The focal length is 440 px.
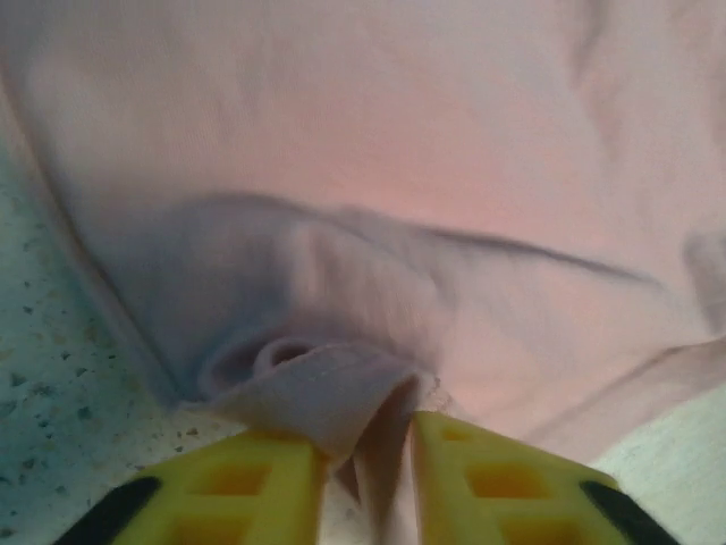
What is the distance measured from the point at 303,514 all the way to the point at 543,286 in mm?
139

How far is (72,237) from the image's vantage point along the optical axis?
0.101 meters

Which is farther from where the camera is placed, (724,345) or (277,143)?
(724,345)

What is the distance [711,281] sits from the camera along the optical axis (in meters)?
0.227

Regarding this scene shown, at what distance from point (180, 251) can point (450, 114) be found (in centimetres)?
10.3

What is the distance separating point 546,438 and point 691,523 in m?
0.147

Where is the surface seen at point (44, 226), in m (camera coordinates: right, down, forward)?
(-0.073, -0.010, 0.100)

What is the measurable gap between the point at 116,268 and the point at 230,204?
0.105 feet

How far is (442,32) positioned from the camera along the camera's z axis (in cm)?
15.4

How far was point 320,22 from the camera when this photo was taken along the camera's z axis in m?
0.133

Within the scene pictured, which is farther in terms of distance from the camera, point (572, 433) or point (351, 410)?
point (572, 433)

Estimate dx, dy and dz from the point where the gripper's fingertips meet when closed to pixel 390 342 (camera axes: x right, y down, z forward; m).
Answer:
(0.007, -0.012, 0.045)

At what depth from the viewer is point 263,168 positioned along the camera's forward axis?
4.85 inches

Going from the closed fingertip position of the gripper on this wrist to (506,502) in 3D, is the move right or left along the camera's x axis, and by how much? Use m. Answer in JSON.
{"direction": "right", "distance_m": 0.018}

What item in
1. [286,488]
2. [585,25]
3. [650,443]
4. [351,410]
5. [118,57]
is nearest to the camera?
[286,488]

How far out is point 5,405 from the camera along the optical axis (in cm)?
9.4

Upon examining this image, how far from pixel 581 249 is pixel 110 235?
177 mm

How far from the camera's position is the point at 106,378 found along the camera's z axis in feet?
0.343

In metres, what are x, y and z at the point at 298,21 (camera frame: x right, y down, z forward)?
(-0.019, -0.074, 0.129)

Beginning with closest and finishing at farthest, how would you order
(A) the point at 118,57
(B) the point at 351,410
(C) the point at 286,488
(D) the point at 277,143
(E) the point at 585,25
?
(C) the point at 286,488 < (B) the point at 351,410 < (A) the point at 118,57 < (D) the point at 277,143 < (E) the point at 585,25

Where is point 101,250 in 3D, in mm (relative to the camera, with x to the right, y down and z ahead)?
(-61, -5, 103)

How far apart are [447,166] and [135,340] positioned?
11.2 cm

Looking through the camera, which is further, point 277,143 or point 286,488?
point 277,143

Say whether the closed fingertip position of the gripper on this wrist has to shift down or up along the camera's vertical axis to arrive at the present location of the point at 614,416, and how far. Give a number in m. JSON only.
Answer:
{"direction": "down", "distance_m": 0.033}

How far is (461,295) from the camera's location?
0.155m

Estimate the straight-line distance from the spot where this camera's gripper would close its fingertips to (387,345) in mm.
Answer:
46

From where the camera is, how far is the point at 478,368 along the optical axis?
0.510ft
